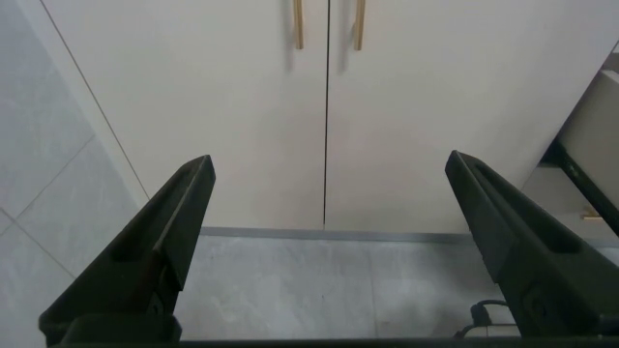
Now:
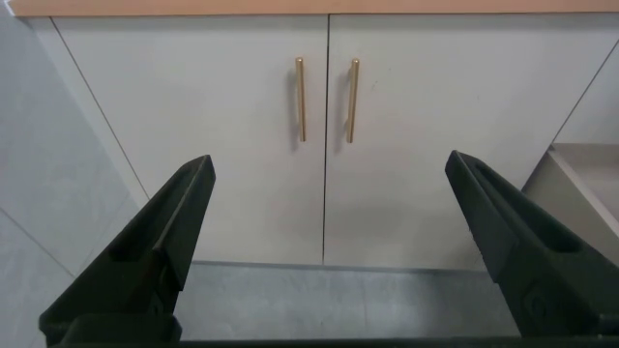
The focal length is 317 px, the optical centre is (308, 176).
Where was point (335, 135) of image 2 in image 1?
[338, 48]
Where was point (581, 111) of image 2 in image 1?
out of view
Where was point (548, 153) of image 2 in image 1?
[601, 72]
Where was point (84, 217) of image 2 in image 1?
[33, 151]
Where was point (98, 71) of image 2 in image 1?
out of view
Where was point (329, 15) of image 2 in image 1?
out of view
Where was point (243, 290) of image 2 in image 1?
[234, 261]
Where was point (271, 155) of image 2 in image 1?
[261, 78]
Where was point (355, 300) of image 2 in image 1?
[360, 271]
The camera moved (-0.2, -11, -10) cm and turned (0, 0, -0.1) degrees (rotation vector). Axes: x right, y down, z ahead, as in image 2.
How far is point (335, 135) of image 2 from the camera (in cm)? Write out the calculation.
Same point in image 1: (338, 48)
Lens distortion: small
Without the rotation = (338, 48) rotated by (0, 0, 0.1) degrees = (338, 48)
Disparity in y = 48 - 135 = -87 px
Pixels from centre = 48 - 176 = -128 px
Depth = (focal length · move down - pixels from centre · move ahead) / disparity = (317 · (-11) - (-128) · (-10)) / (-87) = (-3487 - 1280) / (-87) = -4767 / (-87) = 54.8 cm
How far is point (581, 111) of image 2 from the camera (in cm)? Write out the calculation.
Same point in image 1: out of view, so can't triangulate
Estimated depth ≈ 48.8 cm
